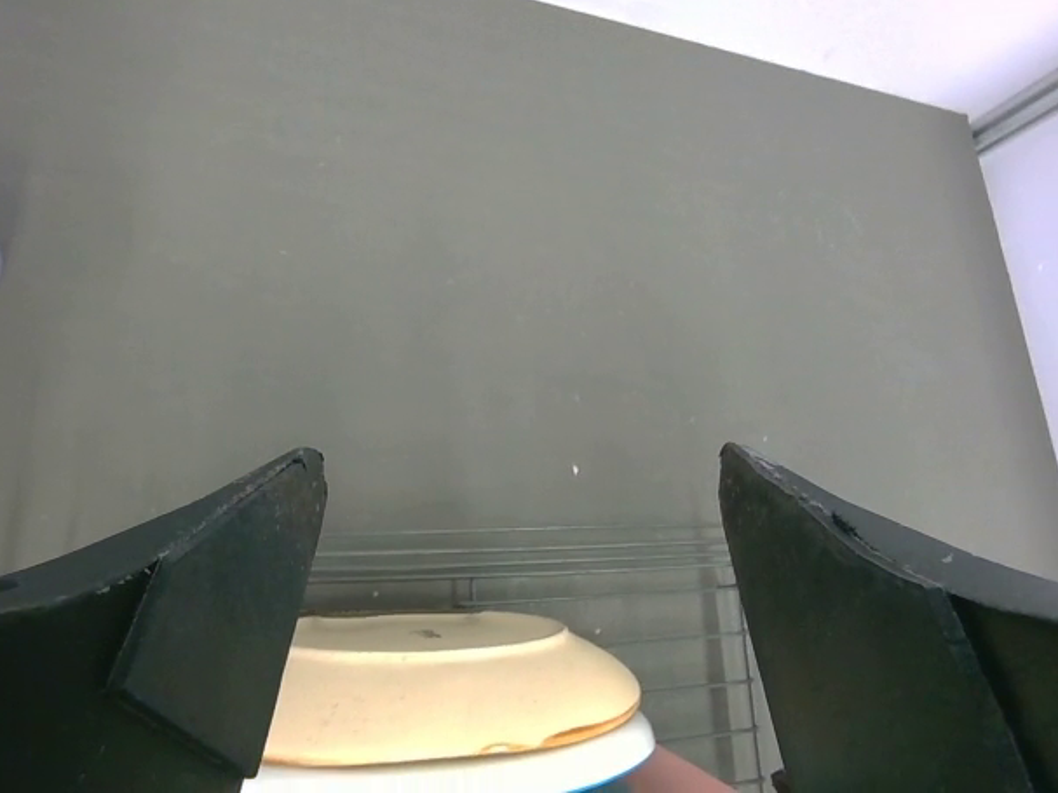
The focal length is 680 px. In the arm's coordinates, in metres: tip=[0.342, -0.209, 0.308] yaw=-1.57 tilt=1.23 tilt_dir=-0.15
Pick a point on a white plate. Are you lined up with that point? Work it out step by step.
White plate: at (584, 765)
Spot straight below the gripper: (343, 557)
Error right in the image ~ 0.059 m
Error up in the image ~ -0.080 m
Image right, in the arm's axes = (cos(yaw), sin(yaw)) = (cos(-1.57), sin(-1.57)) = (0.001, -1.000)
Image up, in the arm's axes = (-sin(yaw), cos(yaw)) = (1.000, 0.001)
Move = error right * image right + error up * image up = 0.059 * (0.001, -1.000) + (-0.080) * (1.000, 0.001) = (-0.080, -0.059) m
Target = tip + move = (0.342, -0.209) + (-0.080, -0.059) = (0.262, -0.268) m
Length of the move = sqrt((-0.080)**2 + (-0.059)**2) = 0.099 m
Lined up (within 0.02 m)? 0.099 >= 0.02, so no
